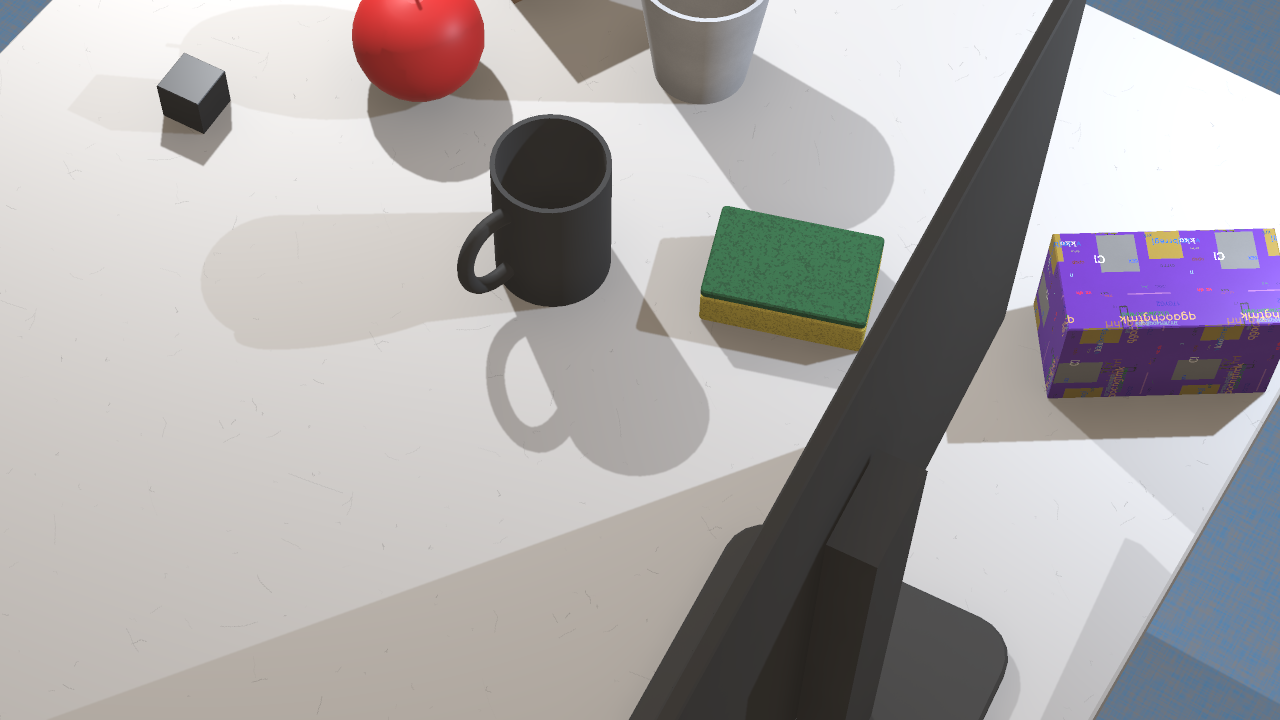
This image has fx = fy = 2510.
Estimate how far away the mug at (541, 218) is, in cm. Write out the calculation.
Physical size ≈ 11.6 cm
Endpoints: (526, 301), (561, 115)
Size in the image = √((561 − 526)² + (301 − 115)²) = 189 px
Depth = focal length × physical size / size in the image = 2510 × 11.6 / 189 = 154.1 cm
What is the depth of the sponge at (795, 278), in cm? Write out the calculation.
Physical size ≈ 9.9 cm
Endpoints: (708, 260), (873, 294)
Size in the image = √((873 − 708)² + (294 − 260)²) = 168 px
Depth = focal length × physical size / size in the image = 2510 × 9.9 / 168 = 147.9 cm
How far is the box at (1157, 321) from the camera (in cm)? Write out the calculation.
Physical size ≈ 9.7 cm
Endpoints: (1155, 231), (1159, 394)
Size in the image = √((1159 − 1155)² + (394 − 231)²) = 163 px
Depth = focal length × physical size / size in the image = 2510 × 9.7 / 163 = 149.4 cm
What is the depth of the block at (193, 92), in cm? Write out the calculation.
Physical size ≈ 4.1 cm
Endpoints: (164, 78), (223, 107)
Size in the image = √((223 − 164)² + (107 − 78)²) = 66 px
Depth = focal length × physical size / size in the image = 2510 × 4.1 / 66 = 155.9 cm
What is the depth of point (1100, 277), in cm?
143.1
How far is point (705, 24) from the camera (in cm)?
150.0
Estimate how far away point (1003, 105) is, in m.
1.099
